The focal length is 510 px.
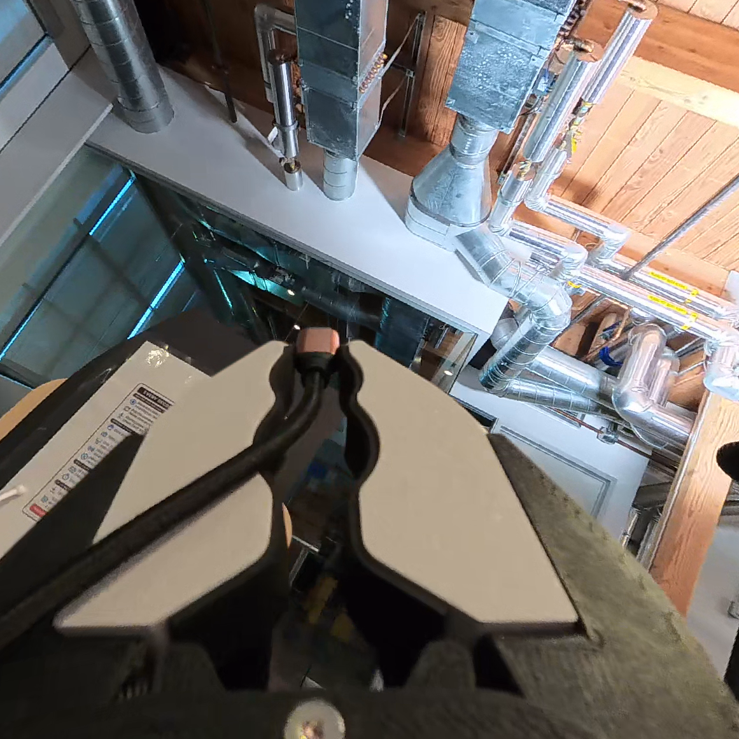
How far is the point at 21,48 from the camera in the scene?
2.981 meters

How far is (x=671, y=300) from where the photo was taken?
3.029 m

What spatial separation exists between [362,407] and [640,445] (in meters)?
4.626

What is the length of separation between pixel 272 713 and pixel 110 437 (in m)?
0.558

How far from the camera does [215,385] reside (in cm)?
10.7

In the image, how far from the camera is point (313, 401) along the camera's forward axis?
0.111m

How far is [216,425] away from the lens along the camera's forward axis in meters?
0.095

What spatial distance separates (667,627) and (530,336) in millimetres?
3238

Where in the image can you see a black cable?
(133, 544)

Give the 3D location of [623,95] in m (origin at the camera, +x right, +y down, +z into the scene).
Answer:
(1.198, -1.312, 2.612)

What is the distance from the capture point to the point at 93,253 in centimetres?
442.8

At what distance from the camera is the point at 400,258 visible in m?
3.156

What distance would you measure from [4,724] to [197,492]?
0.035m

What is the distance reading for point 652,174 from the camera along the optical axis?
2.922 m

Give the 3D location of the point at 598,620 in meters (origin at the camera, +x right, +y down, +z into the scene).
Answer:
(0.028, 0.031, 0.067)
